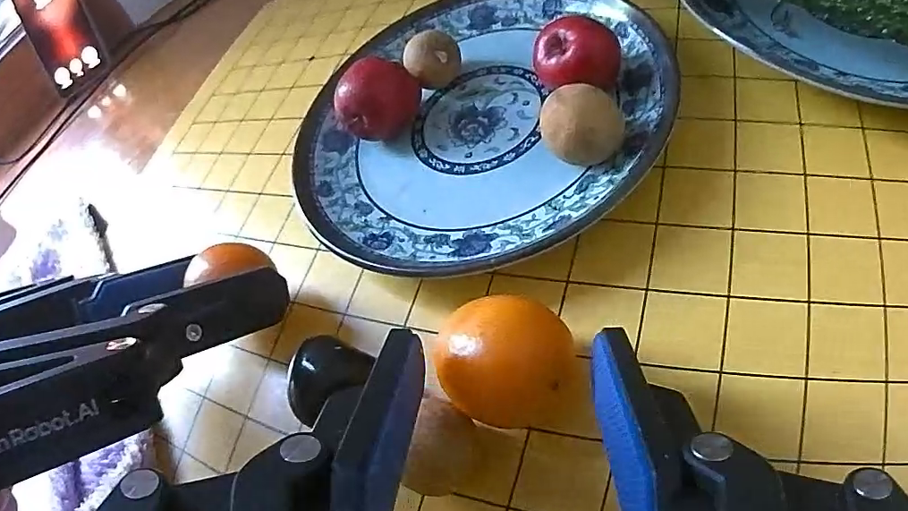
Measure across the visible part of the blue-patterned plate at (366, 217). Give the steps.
Physical span: about 14.5 cm
Edge pixels: (302, 211), (671, 44)
Span in the image = sqrt((671 - 302)^2 + (211 - 44)^2) = 405 px
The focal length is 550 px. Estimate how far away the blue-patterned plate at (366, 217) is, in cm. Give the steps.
Depth = focal length * physical span / span in the image = 550 * 14.5 / 405 = 19.7 cm
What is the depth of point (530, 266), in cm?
16.9
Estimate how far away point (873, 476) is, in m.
0.064
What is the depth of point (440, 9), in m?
0.244
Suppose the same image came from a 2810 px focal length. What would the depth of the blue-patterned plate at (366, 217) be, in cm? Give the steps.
Depth = focal length * physical span / span in the image = 2810 * 14.5 / 405 = 100.6 cm
